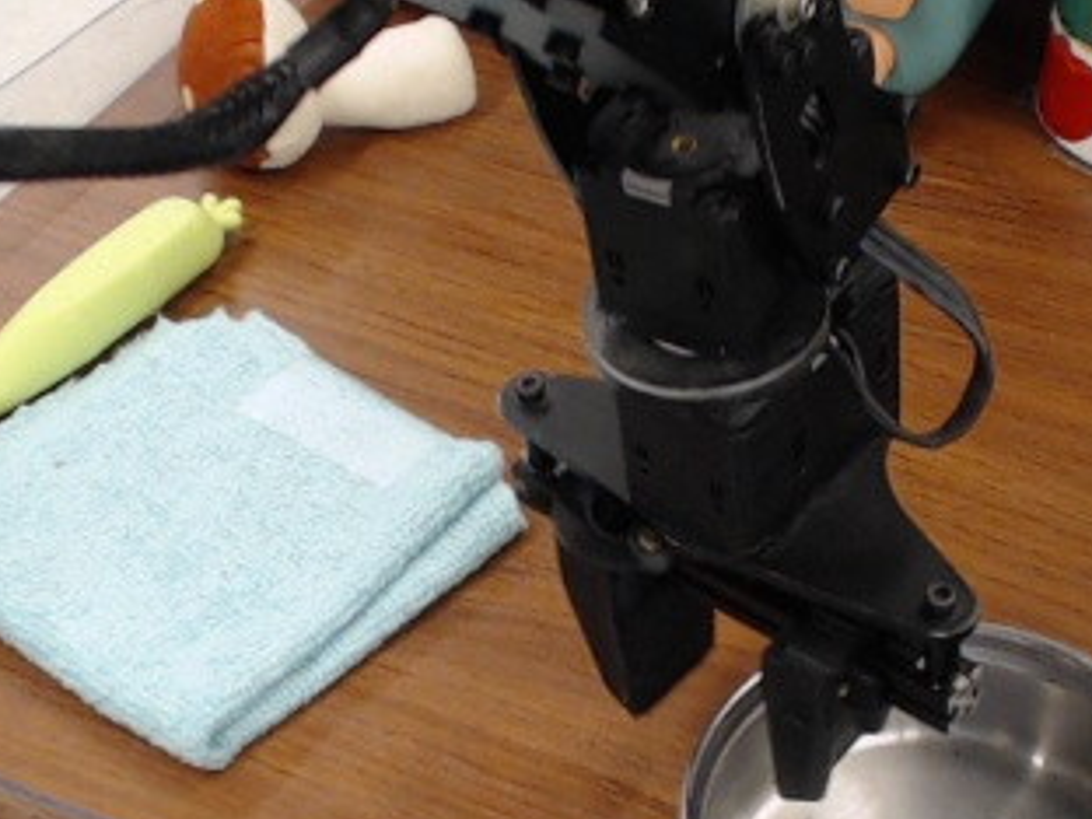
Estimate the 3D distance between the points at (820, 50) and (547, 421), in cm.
11.5
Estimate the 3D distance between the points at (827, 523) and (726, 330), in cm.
5.5
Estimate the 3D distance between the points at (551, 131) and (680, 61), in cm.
5.4
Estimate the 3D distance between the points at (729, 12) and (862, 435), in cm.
11.5
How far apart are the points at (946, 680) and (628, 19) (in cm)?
14.9
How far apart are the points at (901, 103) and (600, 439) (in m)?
0.091
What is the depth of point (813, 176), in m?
0.302
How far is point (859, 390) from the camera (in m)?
0.361
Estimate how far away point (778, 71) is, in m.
0.281
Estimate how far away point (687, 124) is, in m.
0.313
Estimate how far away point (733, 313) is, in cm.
31.7
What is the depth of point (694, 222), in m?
0.307
